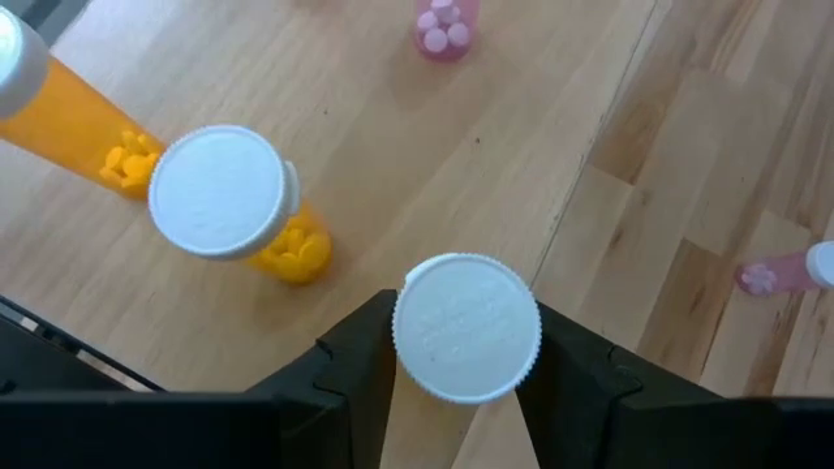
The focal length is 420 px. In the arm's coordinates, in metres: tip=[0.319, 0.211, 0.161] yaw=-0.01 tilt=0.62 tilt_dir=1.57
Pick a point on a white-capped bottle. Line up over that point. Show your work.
White-capped bottle: at (465, 325)
Spot straight below the gripper: (458, 311)
Offset right in the image ≈ -0.002 m
Offset up in the image ≈ -0.006 m
Image right, in the arm's axes = (cos(yaw), sin(yaw)) = (cos(-0.01), sin(-0.01)) = (1.000, -0.010)
Image up, in the arm's axes = (-sin(yaw), cos(yaw)) = (0.010, 1.000)
Move = offset right × image right + offset up × image up = -0.002 × (1.000, -0.010) + (-0.006) × (0.010, 1.000) = (-0.002, -0.006) m
Goal = tip + move = (0.319, 0.211) + (-0.002, -0.006) = (0.317, 0.205) m
Distance to move = √((-0.002)² + (-0.006)²) = 0.006 m
Lined up already (within 0.02 m)? 0.006 < 0.02, so yes
